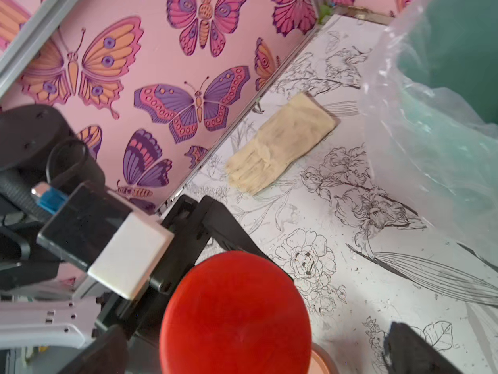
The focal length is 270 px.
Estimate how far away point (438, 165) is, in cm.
18.3
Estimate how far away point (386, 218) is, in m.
0.41
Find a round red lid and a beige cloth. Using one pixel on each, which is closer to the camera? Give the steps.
Round red lid: pixel (234, 338), depth ~ 11.1 cm
Beige cloth: pixel (300, 124), depth ~ 56.6 cm
Comparison: 11.1 < 56.6
Closer to the camera: round red lid
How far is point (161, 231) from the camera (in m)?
0.13
